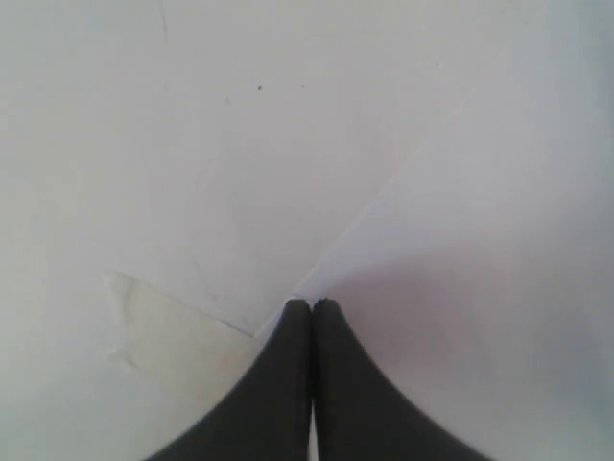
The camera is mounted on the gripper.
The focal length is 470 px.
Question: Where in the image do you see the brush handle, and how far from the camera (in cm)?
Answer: I can't see the brush handle here.

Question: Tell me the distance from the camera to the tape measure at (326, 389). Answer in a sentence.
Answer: I can't answer that: there isn't a tape measure in the photo.

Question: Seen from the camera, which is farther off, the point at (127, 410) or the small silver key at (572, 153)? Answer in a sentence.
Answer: The camera can't see the small silver key from here.

